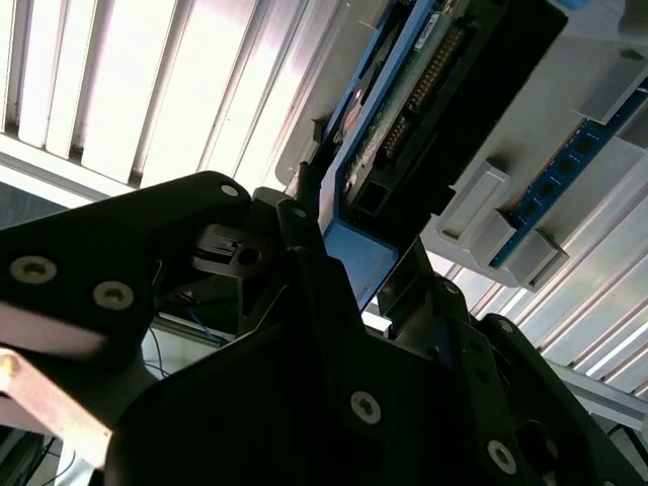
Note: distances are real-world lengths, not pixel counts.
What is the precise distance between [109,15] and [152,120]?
60mm

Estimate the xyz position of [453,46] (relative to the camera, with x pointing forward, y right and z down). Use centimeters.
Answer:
(9.2, 3.0, -4.5)

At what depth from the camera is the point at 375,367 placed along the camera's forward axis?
7.3 centimetres

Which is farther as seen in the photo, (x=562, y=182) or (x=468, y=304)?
(x=468, y=304)

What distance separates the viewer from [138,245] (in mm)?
76

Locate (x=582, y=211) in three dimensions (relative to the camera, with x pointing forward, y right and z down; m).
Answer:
(0.273, 0.179, -0.020)

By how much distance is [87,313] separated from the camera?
6.1 cm

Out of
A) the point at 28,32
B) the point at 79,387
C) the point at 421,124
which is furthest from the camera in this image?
the point at 28,32

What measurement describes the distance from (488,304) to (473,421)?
0.28 metres

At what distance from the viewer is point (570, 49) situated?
219mm

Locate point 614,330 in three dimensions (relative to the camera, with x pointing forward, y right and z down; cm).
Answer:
(33.9, 24.9, 7.7)

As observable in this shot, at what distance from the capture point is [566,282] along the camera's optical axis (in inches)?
12.31

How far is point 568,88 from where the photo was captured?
9.05 inches

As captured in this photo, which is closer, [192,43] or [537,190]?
[192,43]

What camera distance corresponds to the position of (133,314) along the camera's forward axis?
0.06m

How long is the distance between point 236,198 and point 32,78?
0.22 m

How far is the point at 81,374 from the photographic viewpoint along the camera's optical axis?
62 millimetres

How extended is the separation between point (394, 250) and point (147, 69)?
0.20 m

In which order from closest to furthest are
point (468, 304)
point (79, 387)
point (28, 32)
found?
point (79, 387) < point (28, 32) < point (468, 304)

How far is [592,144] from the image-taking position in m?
0.23

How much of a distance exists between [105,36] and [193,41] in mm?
50

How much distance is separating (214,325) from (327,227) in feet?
4.13

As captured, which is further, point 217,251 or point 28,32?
point 28,32
